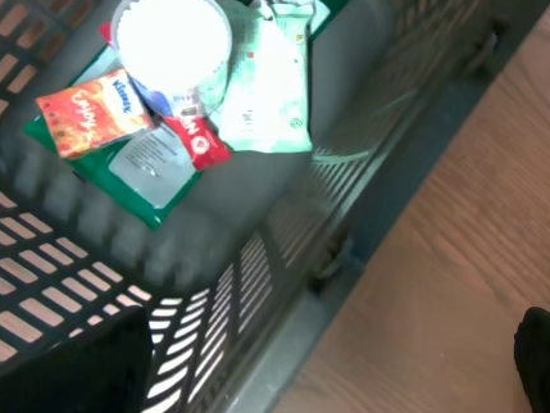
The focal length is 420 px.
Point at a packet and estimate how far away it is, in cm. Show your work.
Location: (94, 113)
Endpoints: (52, 130), (136, 96)
Size in pixels = sqrt((136 - 52)**2 + (130 - 96)**2) = 91 px
Real size ~ 7.0 cm
Distance = focal length * real size / size in pixels = 420 * 7.0 / 91 = 32.3 cm
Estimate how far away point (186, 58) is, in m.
0.296
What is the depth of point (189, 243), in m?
0.384
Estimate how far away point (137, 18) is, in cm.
29.1
